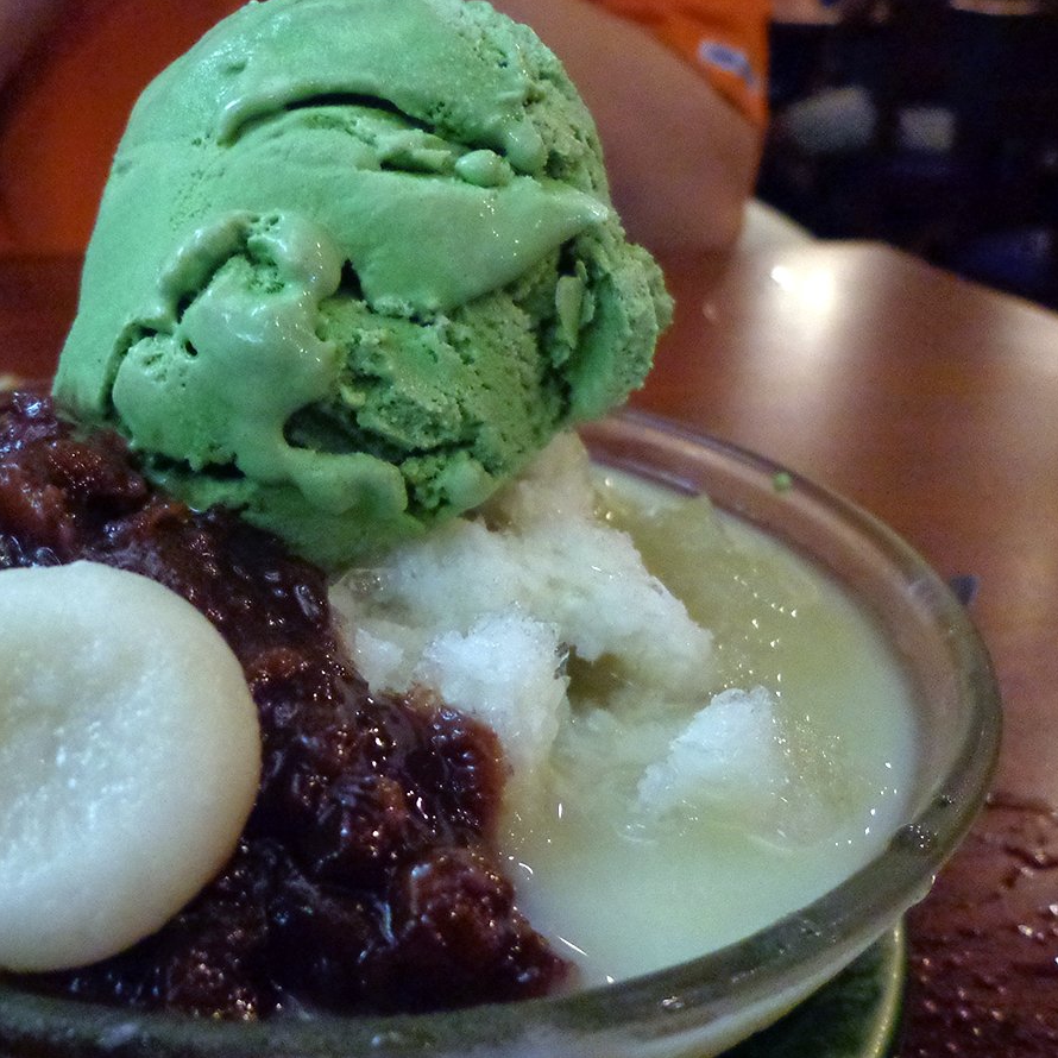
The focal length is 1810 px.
Teleop here, how wide is the matcha ice cream scoop so I can set the jaws? 5.8 cm
How far would I have to move to get from the small mochi ball near (26, 767) to the glass bowl near (380, 1050) in a straight line? 4.0 cm
